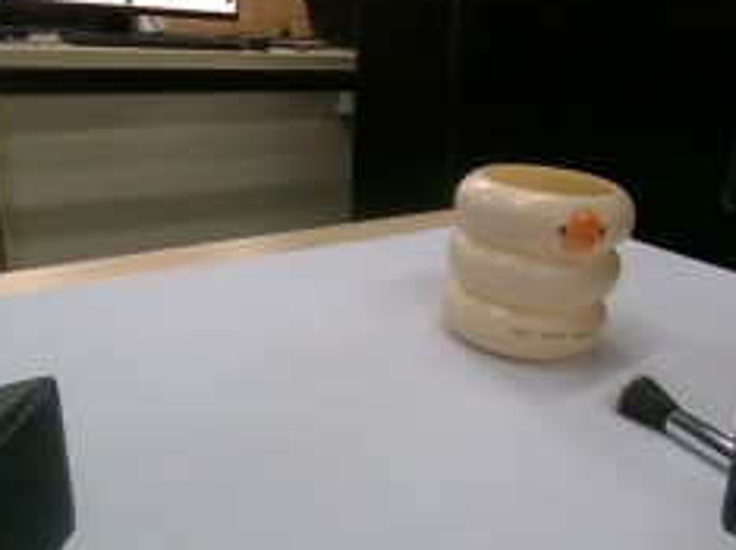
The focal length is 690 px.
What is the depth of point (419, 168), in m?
1.554
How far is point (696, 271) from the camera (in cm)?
58.1
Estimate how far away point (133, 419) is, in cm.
32.3
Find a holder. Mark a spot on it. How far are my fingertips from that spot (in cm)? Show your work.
Where the fingertips would meet: at (385, 400), depth ≈ 11.4 cm
Holder: at (539, 262), depth ≈ 37.6 cm
Ahead = object depth − fingertip depth = 37.6 − 11.4 = 26.2 cm
Right of the fingertips ≈ 10.7 cm
Down from the fingertips ≈ -5.9 cm
Total distance = √(ahead² + right² + down²) = √(26.2² + 10.7² + (-5.9)²) = 28.9 cm
